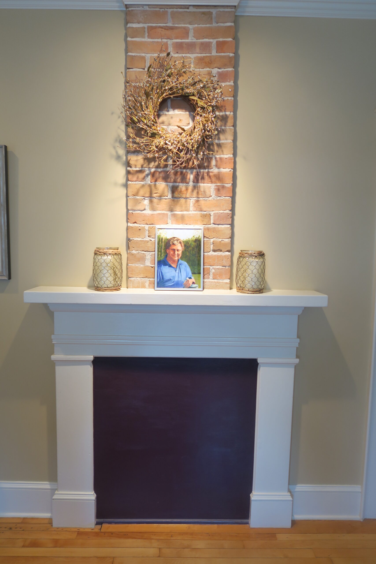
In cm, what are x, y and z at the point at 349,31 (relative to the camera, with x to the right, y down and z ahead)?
(82, -126, 192)

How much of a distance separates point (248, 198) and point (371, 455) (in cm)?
157

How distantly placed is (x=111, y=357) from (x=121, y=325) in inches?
7.4

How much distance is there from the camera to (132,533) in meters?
1.99

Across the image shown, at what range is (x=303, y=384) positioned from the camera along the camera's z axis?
2.10m

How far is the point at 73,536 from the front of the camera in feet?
6.48

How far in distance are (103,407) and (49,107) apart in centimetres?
159

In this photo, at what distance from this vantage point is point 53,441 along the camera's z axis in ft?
6.96

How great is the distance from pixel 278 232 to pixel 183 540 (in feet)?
5.48

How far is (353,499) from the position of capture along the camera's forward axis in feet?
7.04

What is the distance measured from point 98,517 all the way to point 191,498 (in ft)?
1.71

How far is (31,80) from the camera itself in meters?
1.93

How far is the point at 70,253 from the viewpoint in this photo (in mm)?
2021

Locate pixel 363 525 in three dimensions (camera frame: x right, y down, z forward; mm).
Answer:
(974, 1346, 2102)

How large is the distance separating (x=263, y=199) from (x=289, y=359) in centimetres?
85

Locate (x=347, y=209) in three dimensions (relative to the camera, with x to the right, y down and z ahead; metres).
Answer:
(0.85, -0.39, 2.02)

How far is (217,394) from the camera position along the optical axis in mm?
2023

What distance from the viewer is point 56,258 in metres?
2.03
